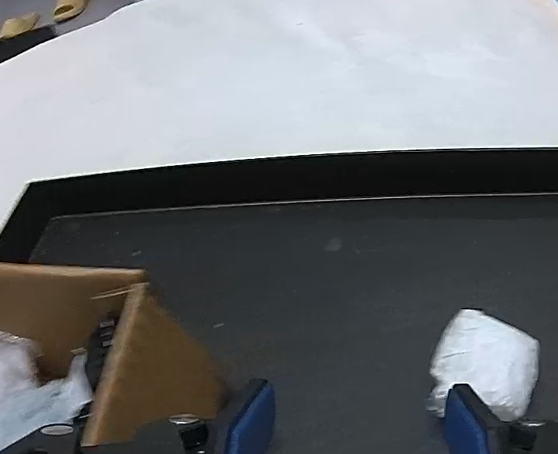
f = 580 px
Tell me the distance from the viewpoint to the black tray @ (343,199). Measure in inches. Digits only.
13

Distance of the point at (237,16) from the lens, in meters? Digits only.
0.53

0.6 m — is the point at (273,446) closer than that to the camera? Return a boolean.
true

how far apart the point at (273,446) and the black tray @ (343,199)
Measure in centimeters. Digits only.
14

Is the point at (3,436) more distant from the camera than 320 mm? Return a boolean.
false

